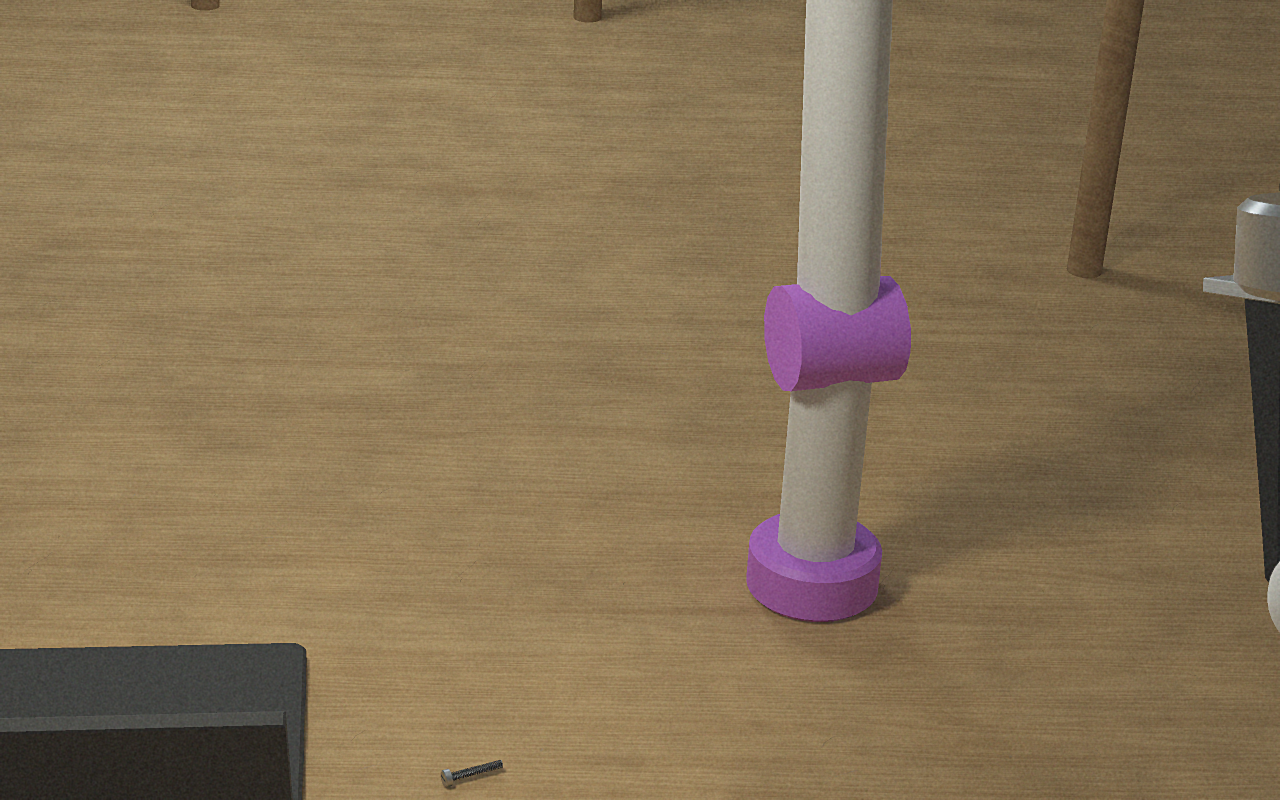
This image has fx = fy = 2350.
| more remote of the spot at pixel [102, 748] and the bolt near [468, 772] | the bolt near [468, 772] |
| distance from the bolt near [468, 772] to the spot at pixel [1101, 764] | 0.35 m |
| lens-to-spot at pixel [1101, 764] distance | 1.32 m |
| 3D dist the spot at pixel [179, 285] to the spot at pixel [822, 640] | 0.64 m |
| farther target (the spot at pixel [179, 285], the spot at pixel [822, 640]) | the spot at pixel [179, 285] |
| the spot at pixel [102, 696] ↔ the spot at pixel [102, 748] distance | 0.29 m |
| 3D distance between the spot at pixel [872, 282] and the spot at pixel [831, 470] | 0.12 m |
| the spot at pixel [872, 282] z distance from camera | 1.35 m |
